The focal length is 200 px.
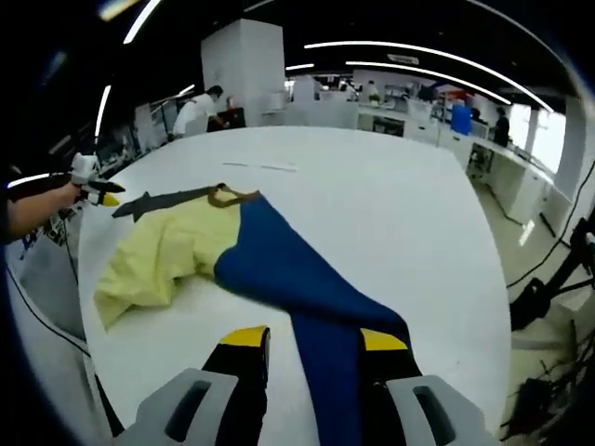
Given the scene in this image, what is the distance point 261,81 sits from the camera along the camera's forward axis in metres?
2.316

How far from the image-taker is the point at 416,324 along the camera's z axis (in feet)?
0.526

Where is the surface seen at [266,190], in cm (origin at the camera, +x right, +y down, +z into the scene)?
(-8.2, -9.7, 38.8)

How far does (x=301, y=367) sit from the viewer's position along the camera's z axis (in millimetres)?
142

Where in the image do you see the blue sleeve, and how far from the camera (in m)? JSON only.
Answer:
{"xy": [288, 269], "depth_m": 0.217}

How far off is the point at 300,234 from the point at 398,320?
17.1cm

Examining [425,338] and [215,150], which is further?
[215,150]

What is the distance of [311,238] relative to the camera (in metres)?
0.268

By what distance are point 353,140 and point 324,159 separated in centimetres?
26.5

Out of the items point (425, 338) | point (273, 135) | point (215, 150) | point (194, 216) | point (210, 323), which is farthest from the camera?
point (273, 135)

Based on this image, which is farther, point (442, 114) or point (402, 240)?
point (442, 114)

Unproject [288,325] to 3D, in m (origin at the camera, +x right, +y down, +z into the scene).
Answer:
(-0.017, 0.084, 0.175)

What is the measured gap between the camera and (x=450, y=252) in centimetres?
22.7

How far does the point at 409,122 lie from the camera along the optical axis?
1614 millimetres

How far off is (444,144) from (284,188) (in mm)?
2109

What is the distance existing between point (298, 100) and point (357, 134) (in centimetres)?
187.5

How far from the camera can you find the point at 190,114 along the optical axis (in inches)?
65.54

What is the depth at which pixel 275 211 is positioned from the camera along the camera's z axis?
0.316 metres
